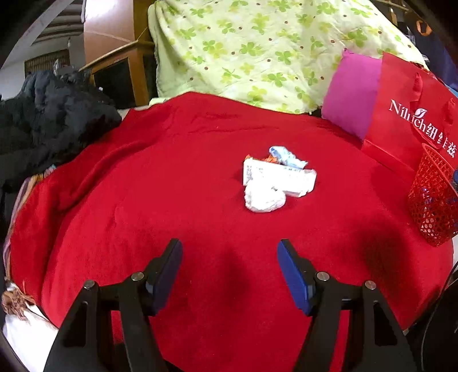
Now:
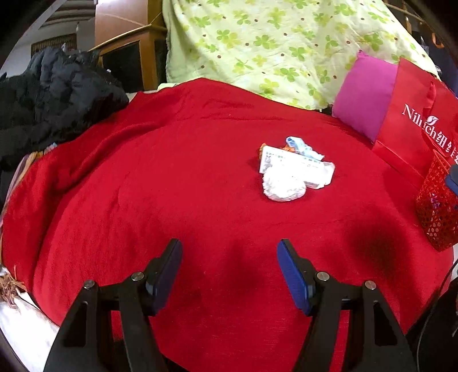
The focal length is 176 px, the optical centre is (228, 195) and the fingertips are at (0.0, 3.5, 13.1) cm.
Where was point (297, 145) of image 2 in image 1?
[280, 154]
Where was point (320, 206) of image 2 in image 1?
[303, 213]
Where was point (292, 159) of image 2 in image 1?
[272, 170]
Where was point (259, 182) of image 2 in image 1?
[242, 194]
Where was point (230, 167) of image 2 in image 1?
[216, 181]
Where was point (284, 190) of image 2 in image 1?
[263, 202]
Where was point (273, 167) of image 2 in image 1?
[253, 180]
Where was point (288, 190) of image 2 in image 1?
[267, 202]
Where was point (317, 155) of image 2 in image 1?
[301, 162]
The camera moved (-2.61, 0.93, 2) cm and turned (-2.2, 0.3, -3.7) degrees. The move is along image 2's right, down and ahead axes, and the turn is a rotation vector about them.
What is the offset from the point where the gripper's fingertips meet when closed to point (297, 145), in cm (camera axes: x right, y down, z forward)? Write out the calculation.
Match in image 1: (280, 154)
Lens distortion: too large to triangulate
Estimated depth ≈ 31.9 cm
Right of the camera ≈ 13.7 cm
Down from the camera ≈ -10.0 cm
Offset = (right, down, depth) - fingertips = (13.7, -10.0, 31.9) - (0.0, 3.5, 13.1) = (13.7, -13.5, 18.8) cm
Would the fingertips close on that exact spot? no
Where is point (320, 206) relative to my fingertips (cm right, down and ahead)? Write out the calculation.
Match in image 1: (303, 213)
Lens distortion: too large to triangulate
Estimated depth ≈ 23.7 cm
Right of the camera ≈ 13.8 cm
Down from the camera ≈ 1.6 cm
Offset = (right, down, depth) - fingertips = (13.8, 1.6, 23.7) - (0.0, 3.5, 13.1) = (13.8, -1.9, 10.6) cm
Would the fingertips close on that exact spot? no
